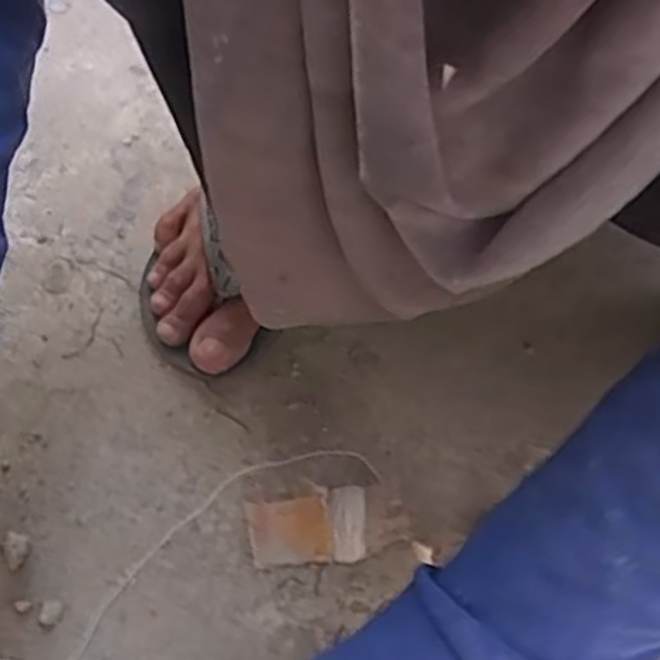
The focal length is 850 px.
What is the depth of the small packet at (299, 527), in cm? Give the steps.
Edge pixels: (247, 529), (367, 522)
Real size ≈ 7.5 cm
Size in pixels = √((367 − 247)² + (529 − 522)²) = 120 px
Depth = focal length × real size ÷ size in pixels = 850 × 7.5 ÷ 120 = 53.1 cm
